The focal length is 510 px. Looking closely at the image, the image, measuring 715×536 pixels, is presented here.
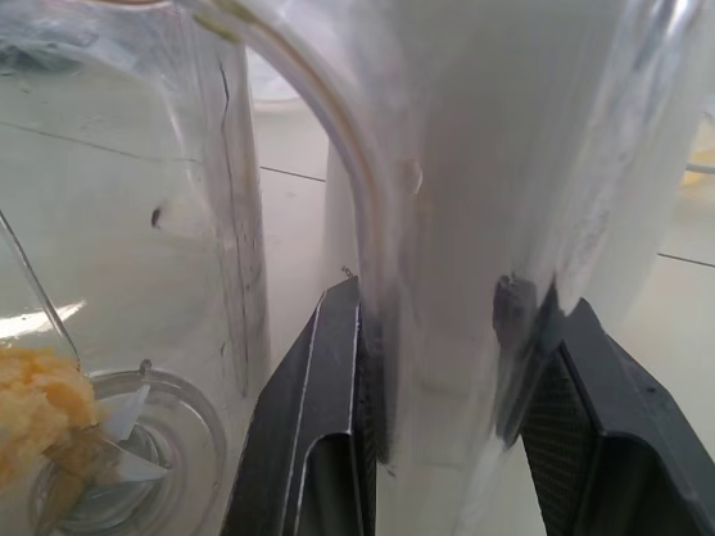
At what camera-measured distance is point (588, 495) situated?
6.3 cm

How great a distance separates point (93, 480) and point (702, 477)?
0.463ft

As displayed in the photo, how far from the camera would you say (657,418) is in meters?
0.061

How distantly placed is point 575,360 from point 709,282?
0.222 m

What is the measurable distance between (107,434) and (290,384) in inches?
4.17

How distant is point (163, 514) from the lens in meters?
0.139

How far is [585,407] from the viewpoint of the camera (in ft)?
0.204

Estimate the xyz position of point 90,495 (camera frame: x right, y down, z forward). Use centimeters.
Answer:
(-7.1, 6.1, 13.7)

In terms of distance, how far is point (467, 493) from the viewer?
3.42 inches

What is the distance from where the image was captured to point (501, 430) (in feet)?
0.245

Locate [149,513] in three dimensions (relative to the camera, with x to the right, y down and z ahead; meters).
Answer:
(-0.056, 0.067, 0.139)

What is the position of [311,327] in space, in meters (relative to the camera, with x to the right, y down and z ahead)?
(-0.006, 0.008, 0.072)

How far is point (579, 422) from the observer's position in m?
0.062

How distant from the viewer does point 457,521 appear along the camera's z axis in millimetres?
94

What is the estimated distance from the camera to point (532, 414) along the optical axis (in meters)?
0.073
